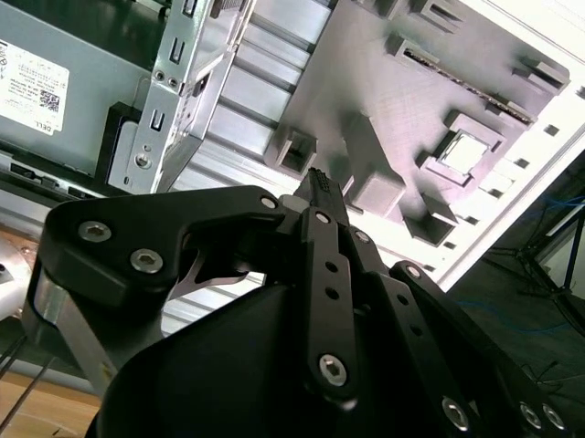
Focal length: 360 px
What's the distance from my viewpoint to the surface at (69,59)?
approximately 18.8 cm
Which is the far one, the surface at (114,349) or the surface at (146,196)?
the surface at (146,196)
From this vantage point, how far off is the surface at (494,84)?
approximately 33.0 cm
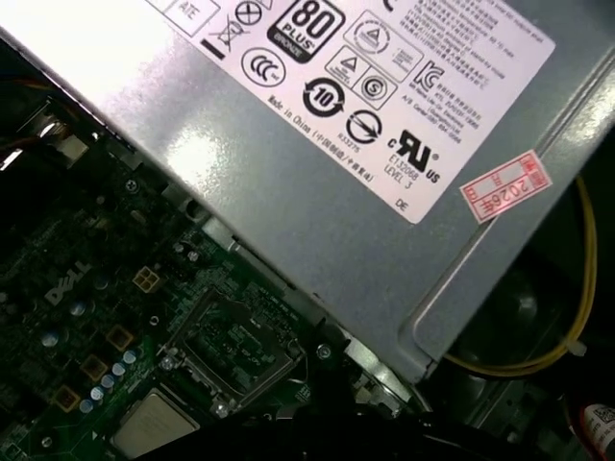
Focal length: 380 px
What's the distance from my viewpoint to the surface at (508,275)?
approximately 21.8 cm
From this vantage point, how far off is the surface at (92,233)?
approximately 19.0 cm
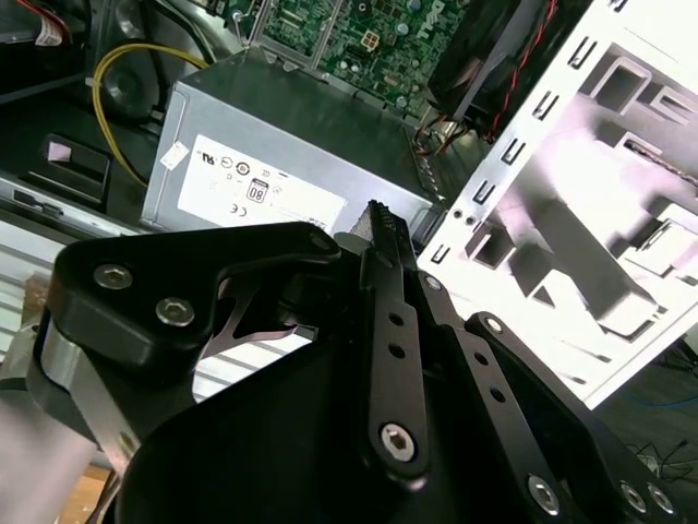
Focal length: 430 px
What's the distance from my viewpoint to the surface at (673,404)?
approximately 173.4 cm
From this vantage point, how far off is the surface at (477,275)?
approximately 43.0 cm
